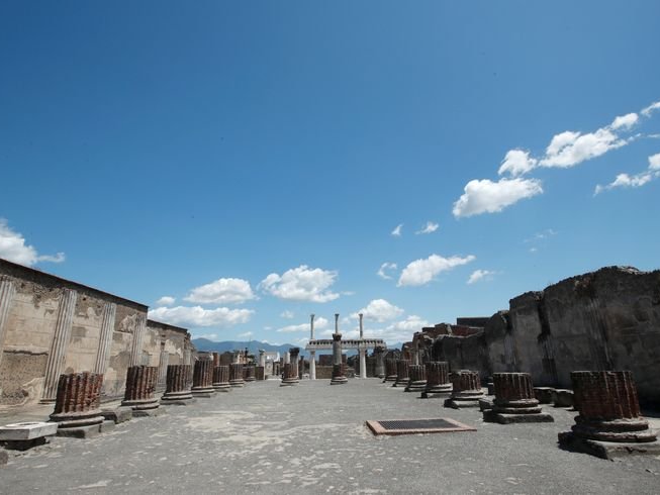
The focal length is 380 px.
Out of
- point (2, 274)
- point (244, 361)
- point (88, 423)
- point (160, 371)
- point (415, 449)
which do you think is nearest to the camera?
point (415, 449)

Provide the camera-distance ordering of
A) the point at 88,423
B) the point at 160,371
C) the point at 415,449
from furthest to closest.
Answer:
the point at 160,371 → the point at 88,423 → the point at 415,449

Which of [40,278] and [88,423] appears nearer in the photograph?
[88,423]

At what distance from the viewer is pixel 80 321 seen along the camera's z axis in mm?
15131

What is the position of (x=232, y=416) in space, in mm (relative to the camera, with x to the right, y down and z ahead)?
(-2609, 4615, 10399)

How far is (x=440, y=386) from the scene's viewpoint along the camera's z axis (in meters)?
14.5

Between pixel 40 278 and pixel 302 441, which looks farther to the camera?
pixel 40 278

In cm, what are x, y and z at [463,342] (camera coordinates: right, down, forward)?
(816, 581, 2249)

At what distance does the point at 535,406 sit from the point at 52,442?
9.81 meters

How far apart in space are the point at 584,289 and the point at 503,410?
20.5 ft

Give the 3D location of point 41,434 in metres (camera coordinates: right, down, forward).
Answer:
(-5.06, 3.31, 6.91)

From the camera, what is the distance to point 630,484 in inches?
159

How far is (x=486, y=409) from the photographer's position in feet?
30.3

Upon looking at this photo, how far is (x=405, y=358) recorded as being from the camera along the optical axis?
1469 inches

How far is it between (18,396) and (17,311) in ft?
8.42

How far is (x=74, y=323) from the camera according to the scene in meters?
14.7

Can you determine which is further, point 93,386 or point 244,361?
point 244,361

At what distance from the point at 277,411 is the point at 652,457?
8917 millimetres

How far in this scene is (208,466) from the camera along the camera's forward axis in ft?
17.4

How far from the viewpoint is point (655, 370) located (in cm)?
946

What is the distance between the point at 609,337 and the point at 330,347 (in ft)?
138

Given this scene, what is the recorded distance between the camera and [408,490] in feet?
13.2

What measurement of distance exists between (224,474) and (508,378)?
651 cm
